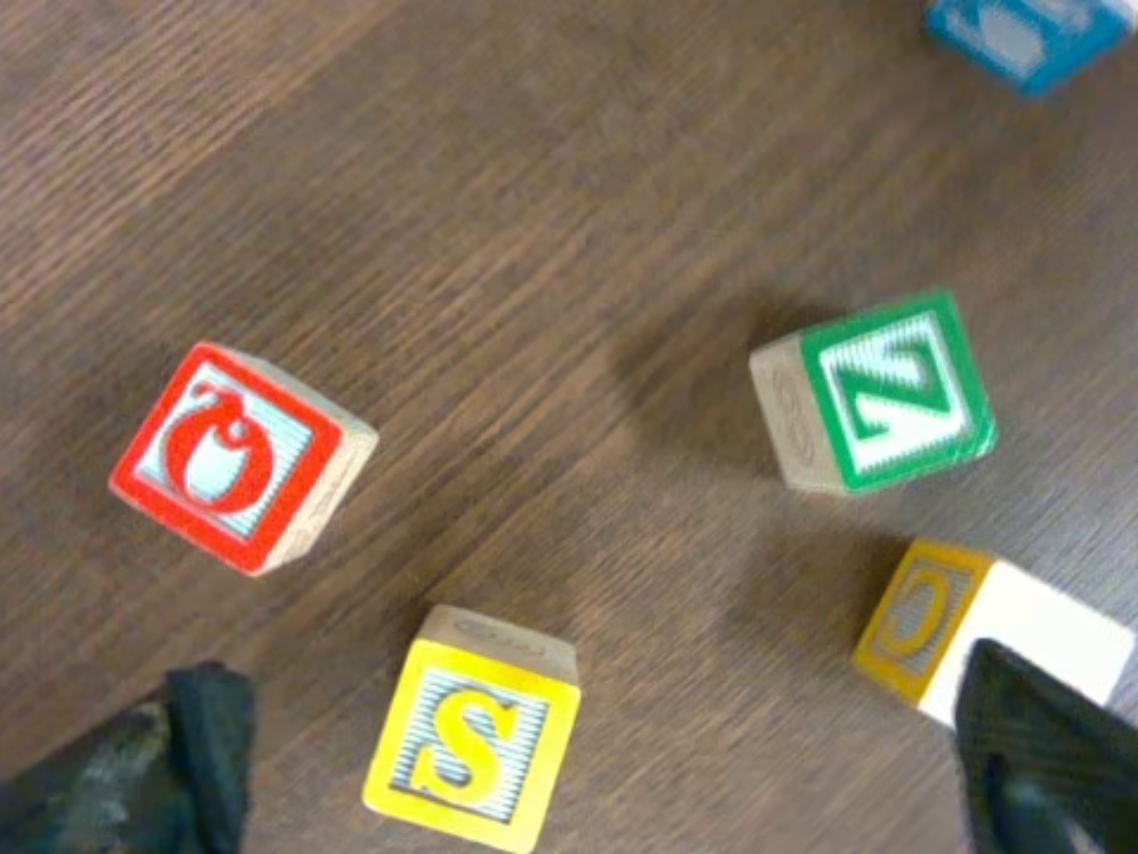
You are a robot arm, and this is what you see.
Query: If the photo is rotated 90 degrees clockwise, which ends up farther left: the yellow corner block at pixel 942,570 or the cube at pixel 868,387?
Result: the yellow corner block
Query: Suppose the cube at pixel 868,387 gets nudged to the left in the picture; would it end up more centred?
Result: yes
